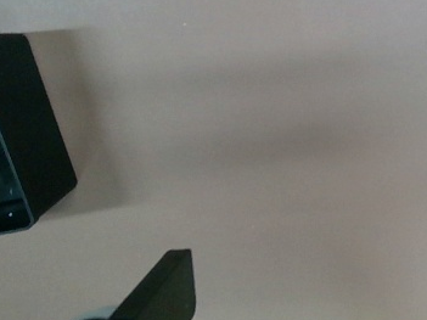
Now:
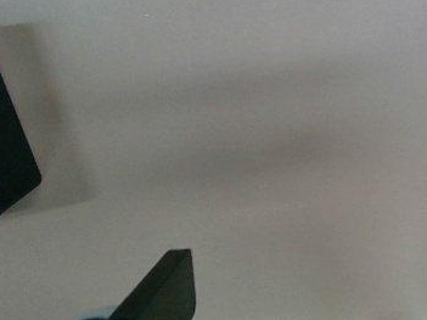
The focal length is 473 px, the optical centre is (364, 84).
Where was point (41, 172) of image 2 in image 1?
[77, 175]
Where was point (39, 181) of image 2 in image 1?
[74, 185]
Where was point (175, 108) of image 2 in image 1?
[210, 117]
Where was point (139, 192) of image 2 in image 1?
[171, 199]
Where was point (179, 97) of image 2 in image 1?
[214, 107]
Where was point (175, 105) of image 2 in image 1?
[210, 114]
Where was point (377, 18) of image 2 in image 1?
[416, 34]
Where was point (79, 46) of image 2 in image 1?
[118, 53]
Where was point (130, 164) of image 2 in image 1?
[164, 171]
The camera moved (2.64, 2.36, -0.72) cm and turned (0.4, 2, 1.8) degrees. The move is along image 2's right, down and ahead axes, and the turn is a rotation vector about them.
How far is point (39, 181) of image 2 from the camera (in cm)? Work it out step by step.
In image 1: (74, 185)
Lens distortion: too large to triangulate
Depth ≈ 64.2 cm
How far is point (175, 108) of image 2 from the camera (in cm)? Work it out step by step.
In image 1: (210, 117)
Lens distortion: small
With the camera's turn undone = (210, 117) rotated by (-0.4, -2, -1.8) degrees = (193, 126)
Shift in x = 193 - 175 = 18 px
Pixels from centre = 193 - 364 = -171 px
Depth = (focal length * move right - pixels from centre * move ahead) / shift = (473 * 2.64 - (-171) * (-0.72)) / 18 = (1248.72 - 123.12) / 18 = 1125.6 / 18 = 62.5 cm
